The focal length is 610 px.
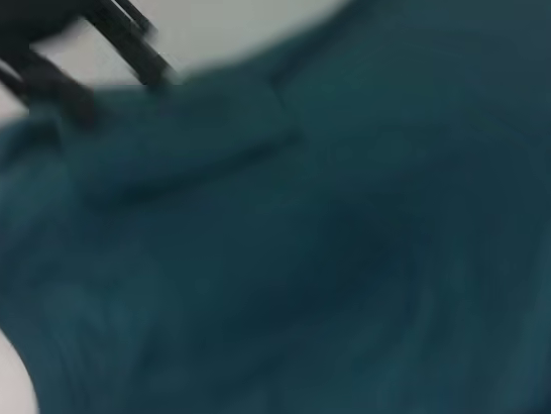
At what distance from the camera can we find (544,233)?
0.46 m

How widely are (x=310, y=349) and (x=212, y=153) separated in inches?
7.39

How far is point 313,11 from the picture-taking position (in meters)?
0.66

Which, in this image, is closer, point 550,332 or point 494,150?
point 550,332

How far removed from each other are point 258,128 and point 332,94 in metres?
0.09

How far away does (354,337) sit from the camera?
396mm

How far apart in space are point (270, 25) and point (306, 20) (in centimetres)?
3.8

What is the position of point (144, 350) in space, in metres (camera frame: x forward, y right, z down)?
(0.388, -0.082, 0.090)

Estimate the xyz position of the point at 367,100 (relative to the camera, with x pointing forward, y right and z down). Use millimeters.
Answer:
(555, 84, -97)

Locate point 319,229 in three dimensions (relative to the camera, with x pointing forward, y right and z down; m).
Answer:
(0.454, 0.033, 0.017)

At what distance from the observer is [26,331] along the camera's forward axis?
0.40 meters

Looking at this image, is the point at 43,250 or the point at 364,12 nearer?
the point at 43,250

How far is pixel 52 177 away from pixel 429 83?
0.34 m

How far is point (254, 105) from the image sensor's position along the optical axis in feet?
1.78

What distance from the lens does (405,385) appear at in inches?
14.83

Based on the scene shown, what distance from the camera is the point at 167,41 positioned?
61.7cm

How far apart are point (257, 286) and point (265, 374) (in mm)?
64

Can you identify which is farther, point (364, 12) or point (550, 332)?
point (364, 12)

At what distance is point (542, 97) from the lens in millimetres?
561

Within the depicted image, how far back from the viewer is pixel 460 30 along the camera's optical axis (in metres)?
0.63

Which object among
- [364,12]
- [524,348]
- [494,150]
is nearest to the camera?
[524,348]

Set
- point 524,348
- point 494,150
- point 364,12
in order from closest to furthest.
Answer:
point 524,348, point 494,150, point 364,12

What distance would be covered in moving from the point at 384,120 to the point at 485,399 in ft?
0.84
